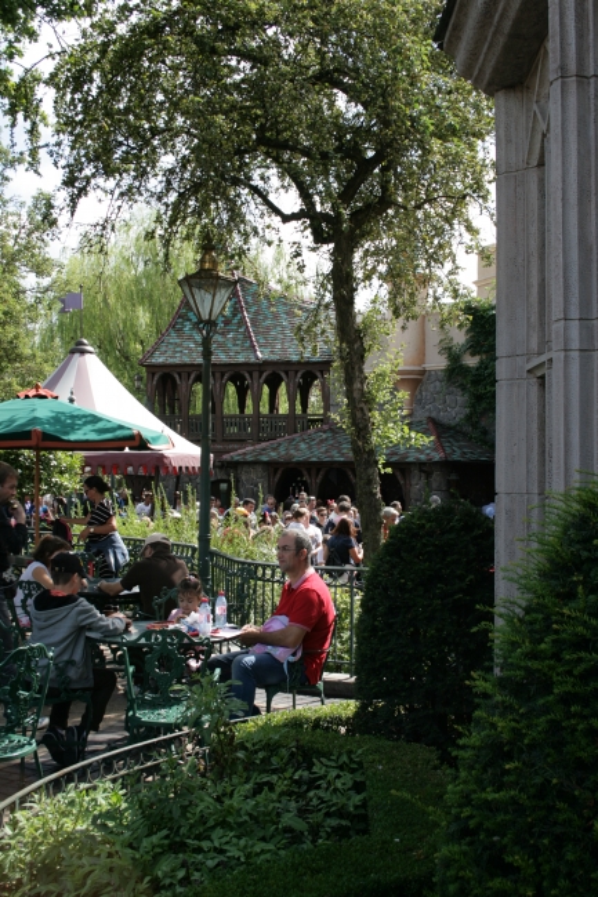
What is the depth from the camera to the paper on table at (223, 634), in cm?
737.3
